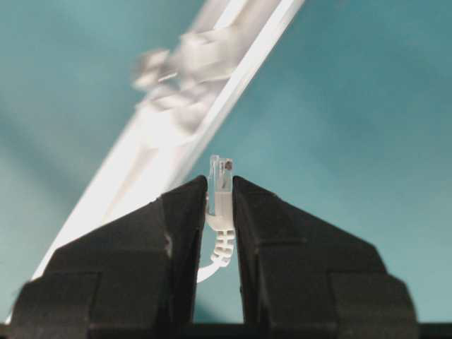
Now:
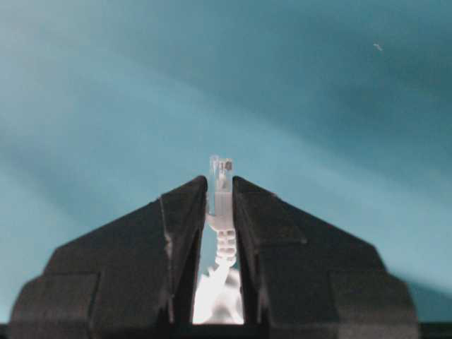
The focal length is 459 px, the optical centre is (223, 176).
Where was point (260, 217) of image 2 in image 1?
on the gripper
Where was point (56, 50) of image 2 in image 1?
out of view
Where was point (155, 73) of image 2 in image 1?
out of view
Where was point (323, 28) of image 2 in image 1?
out of view
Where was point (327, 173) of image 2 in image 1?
out of view
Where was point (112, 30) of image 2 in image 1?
out of view
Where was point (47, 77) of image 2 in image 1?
out of view
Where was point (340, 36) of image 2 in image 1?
out of view
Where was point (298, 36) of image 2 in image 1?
out of view
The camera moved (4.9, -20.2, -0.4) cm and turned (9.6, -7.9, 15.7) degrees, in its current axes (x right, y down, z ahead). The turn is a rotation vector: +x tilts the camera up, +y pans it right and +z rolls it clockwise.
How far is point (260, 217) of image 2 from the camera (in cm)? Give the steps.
Same point in image 1: it moves with the camera, so can't triangulate
Estimated depth ~ 10.3 cm
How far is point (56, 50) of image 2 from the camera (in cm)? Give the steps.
Same point in image 1: out of view, so can't triangulate
Estimated depth ~ 29.0 cm
